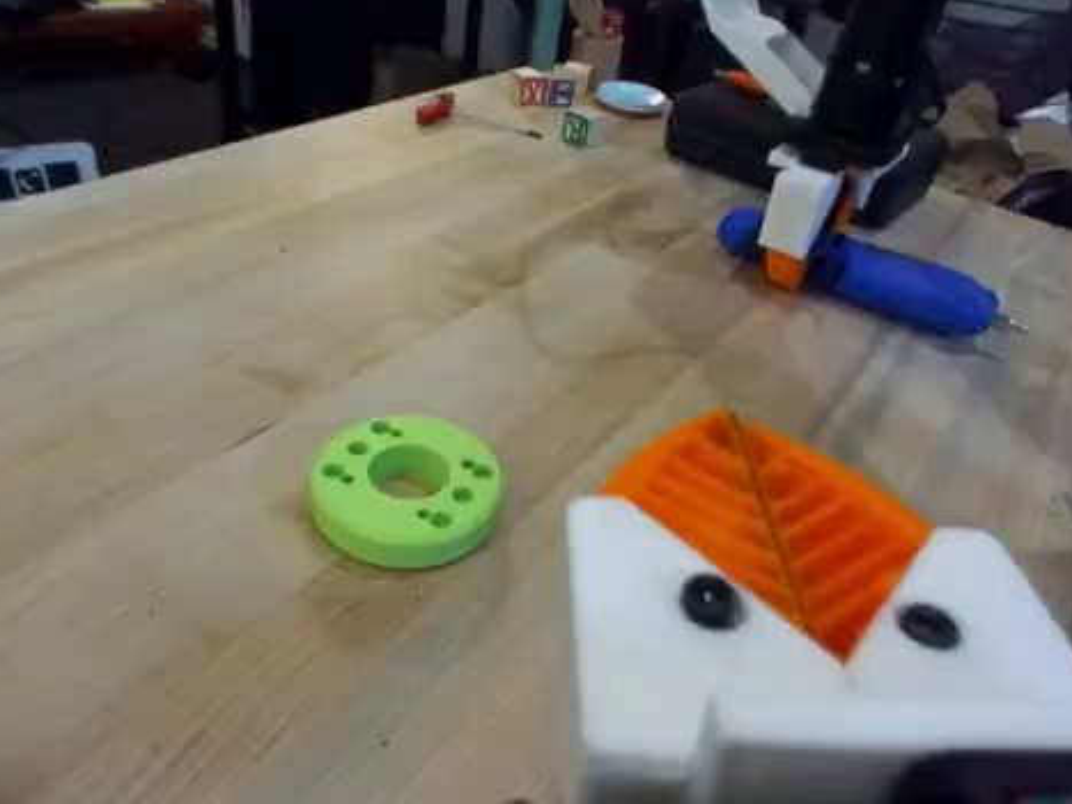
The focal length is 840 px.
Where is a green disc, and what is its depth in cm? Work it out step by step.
Pixel: (407, 485)
Endpoints: (311, 492), (503, 492)
Size in the image = 503 - 311 = 192 px
True size ≈ 8.6 cm
Distance from the camera = focal length * true size / size in the image = 840 * 8.6 / 192 = 37.6 cm
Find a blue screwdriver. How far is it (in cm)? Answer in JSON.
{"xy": [923, 295], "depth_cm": 58.7}
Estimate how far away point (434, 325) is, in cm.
52.8
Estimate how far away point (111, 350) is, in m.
0.464
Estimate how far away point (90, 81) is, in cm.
305.3
